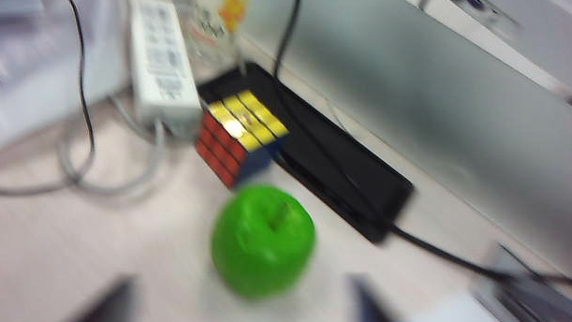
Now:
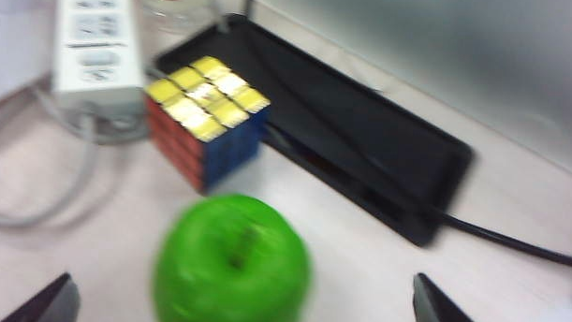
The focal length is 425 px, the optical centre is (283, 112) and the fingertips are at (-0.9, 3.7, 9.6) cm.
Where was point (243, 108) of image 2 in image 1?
[273, 133]
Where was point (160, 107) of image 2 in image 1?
[218, 123]
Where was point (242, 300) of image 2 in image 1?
[276, 247]
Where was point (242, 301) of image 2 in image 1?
[277, 248]
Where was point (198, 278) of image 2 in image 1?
[252, 228]
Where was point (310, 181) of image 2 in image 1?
[303, 190]
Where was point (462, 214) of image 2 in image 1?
[402, 226]
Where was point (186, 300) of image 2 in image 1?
[244, 240]
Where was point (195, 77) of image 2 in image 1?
[240, 105]
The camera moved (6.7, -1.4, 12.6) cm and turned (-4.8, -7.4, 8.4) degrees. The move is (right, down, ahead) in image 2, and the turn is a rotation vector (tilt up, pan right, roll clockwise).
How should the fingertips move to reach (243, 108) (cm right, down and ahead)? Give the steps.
In image 1: (273, 133)
Lens distortion: small
Without the rotation = (273, 133) rotated by (4.8, 7.4, -8.4) degrees = (328, 95)
Shift in x = 328 − 243 = 85 px
Pixels from centre = 328 − 283 = 45 px
Depth = (focal length × move right − pixels from centre × move ahead) / shift = (425 × 6.7 − 45 × 12.6) / 85 = (2847.5 − 567) / 85 = 2280.5 / 85 = 26.8 cm
Right of the camera = (x − centre x) × depth / focal length = (243 − 283) × 26.8 / 425 = -2.5 cm
Down from the camera = (y − centre y) × depth / focal length = (108 − 112) × 26.8 / 425 = -0.3 cm
From the fingertips = (right, down, depth) − fingertips = (-2.5, -0.3, 26.8) − (-0.9, 3.7, 9.6) = (-1.6, -4.0, 17.2) cm
Would the fingertips close on that exact spot? no
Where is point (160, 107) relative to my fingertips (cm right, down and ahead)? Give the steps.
In image 1: (218, 123)
Lens distortion: small
Without the rotation = (218, 123) rotated by (4.8, 7.4, -8.4) degrees = (273, 93)
Shift in x = 273 − 160 = 113 px
Pixels from centre = 273 − 283 = -10 px
Depth = (focal length × move right − pixels from centre × move ahead) / shift = (425 × 6.7 − (-10) × 12.6) / 113 = (2847.5 − (-126)) / 113 = 2973.5 / 113 = 26.3 cm
Right of the camera = (x − centre x) × depth / focal length = (160 − 283) × 26.3 / 425 = -7.6 cm
Down from the camera = (y − centre y) × depth / focal length = (107 − 112) × 26.3 / 425 = -0.3 cm
From the fingertips = (right, down, depth) − fingertips = (-7.6, -0.3, 26.3) − (-0.9, 3.7, 9.6) = (-6.7, -4.0, 16.7) cm
Would the fingertips close on that exact spot? no
